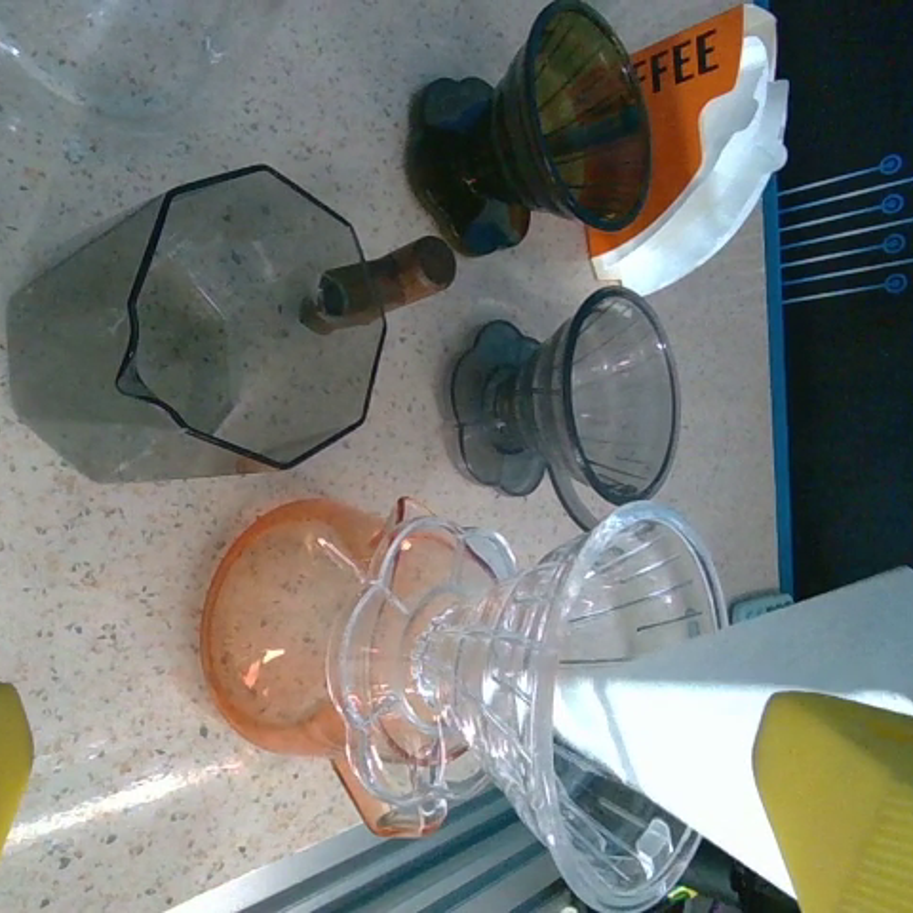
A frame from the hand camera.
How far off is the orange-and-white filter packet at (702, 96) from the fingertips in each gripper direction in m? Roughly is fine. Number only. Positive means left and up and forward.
-0.17, 0.07, 0.40
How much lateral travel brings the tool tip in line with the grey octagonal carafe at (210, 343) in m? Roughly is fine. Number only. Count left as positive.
0.07
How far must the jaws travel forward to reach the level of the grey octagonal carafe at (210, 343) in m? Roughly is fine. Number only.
0.22
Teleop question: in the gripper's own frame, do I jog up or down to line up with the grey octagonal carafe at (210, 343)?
down
